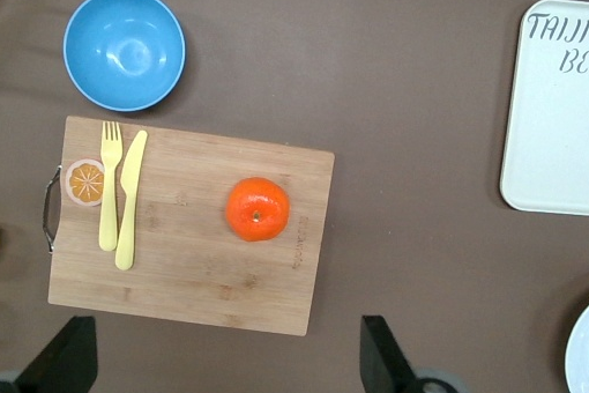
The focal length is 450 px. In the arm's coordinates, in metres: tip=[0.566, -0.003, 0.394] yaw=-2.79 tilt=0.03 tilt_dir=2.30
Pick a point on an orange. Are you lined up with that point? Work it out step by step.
Orange: pixel (258, 208)
Where the gripper would land: (245, 169)
Error right in the image ≈ 0.014 m
Error up in the image ≈ -0.035 m
Image right, in the arm's axes = (cos(yaw), sin(yaw)) = (cos(-2.79), sin(-2.79)) = (-0.939, -0.344)
Image up, in the arm's axes = (-sin(yaw), cos(yaw)) = (0.344, -0.939)
Move = error right × image right + error up × image up = 0.014 × (-0.939, -0.344) + (-0.035) × (0.344, -0.939) = (-0.025, 0.028) m
Goal = tip + move = (0.566, -0.003) + (-0.025, 0.028) = (0.541, 0.025) m
Length of the move = √((-0.025)² + 0.028²) = 0.038 m
Lined up (within 0.02 m)? 0.038 ≥ 0.02, so no
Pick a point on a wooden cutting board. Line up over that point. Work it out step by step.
Wooden cutting board: pixel (193, 273)
Where the gripper would land: (245, 169)
Error right in the image ≈ -0.069 m
Error up in the image ≈ -0.129 m
Image right, in the arm's axes = (cos(yaw), sin(yaw)) = (cos(-2.79), sin(-2.79)) = (-0.939, -0.344)
Image up, in the arm's axes = (-sin(yaw), cos(yaw)) = (0.344, -0.939)
Move = error right × image right + error up × image up = -0.069 × (-0.939, -0.344) + (-0.129) × (0.344, -0.939) = (0.020, 0.145) m
Goal = tip + move = (0.566, -0.003) + (0.020, 0.145) = (0.586, 0.142) m
Length of the move = √(0.020² + 0.145²) = 0.146 m
Lined up before the move (within 0.02 m)? 0.146 ≥ 0.02, so no
